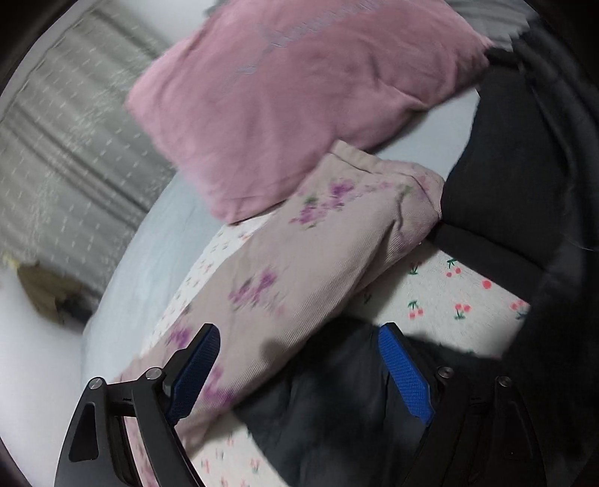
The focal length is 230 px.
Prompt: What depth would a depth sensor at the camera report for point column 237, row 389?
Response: About 0.146 metres from the camera.

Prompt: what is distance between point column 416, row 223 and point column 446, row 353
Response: It's about 0.080 metres.

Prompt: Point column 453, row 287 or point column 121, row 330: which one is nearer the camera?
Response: Point column 453, row 287 is nearer.

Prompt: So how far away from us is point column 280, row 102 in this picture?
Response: 0.202 metres.

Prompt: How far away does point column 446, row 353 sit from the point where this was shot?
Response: Around 0.101 metres.

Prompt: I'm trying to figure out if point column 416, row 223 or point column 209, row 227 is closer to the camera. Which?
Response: Point column 416, row 223 is nearer the lens.

